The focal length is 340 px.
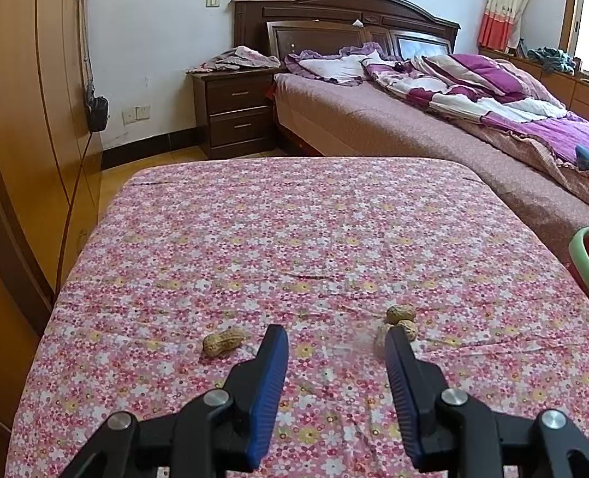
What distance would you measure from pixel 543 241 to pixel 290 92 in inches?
55.53

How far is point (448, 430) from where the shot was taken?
64 millimetres

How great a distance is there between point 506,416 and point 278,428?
16.4cm

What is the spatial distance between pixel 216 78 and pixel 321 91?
23.22 inches

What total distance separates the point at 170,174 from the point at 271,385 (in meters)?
0.463

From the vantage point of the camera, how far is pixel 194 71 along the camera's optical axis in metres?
1.727

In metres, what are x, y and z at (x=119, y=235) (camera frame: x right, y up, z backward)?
(-0.211, 0.005, -0.364)

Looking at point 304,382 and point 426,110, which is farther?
point 426,110

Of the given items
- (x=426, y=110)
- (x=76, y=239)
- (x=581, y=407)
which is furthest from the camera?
(x=426, y=110)

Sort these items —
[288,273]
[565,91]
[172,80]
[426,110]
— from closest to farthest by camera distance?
1. [288,273]
2. [426,110]
3. [172,80]
4. [565,91]

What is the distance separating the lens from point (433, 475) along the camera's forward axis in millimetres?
156

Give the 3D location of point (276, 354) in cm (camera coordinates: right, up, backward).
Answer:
(-0.6, -3.6, -10.2)

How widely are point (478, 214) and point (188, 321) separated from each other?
37.7 centimetres

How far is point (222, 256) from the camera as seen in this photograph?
0.332 meters

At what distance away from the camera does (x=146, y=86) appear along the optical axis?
175.7cm

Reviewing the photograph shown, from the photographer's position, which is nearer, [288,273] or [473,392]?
[473,392]

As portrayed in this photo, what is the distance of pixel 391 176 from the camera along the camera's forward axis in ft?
1.570

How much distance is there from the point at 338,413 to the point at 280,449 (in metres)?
0.046

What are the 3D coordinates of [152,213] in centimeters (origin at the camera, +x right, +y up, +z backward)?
(-18.3, 3.3, -40.2)

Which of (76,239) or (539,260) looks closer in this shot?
(539,260)

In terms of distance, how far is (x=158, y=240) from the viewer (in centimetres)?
35.6

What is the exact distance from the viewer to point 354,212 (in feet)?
1.297

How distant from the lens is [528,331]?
0.239 meters
